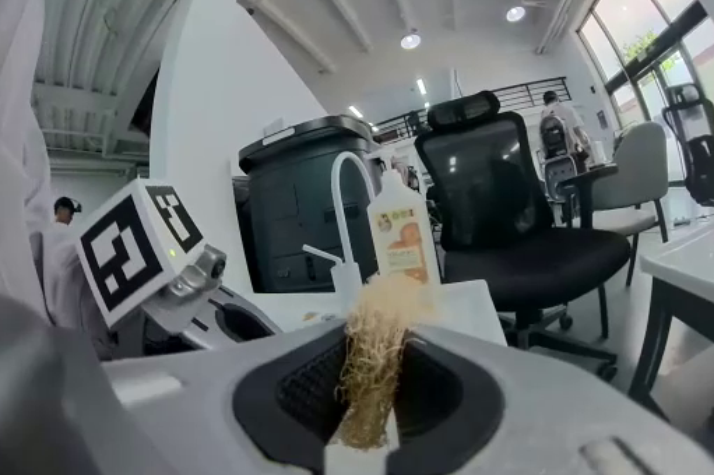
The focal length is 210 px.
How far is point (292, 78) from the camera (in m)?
2.687
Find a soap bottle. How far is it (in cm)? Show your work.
Pixel: (397, 214)
Opposite edges: (372, 236), (429, 224)
Apparent size = sqrt((429 - 372)**2 + (236 - 224)**2) = 58 px
Actual size ~ 9.8 cm
Distance from the camera = focal length * actual size / apparent size = 210 * 9.8 / 58 = 35.5 cm
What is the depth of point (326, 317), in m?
0.435
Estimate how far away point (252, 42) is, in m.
1.956
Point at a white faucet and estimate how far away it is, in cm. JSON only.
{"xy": [347, 277], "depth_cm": 39.0}
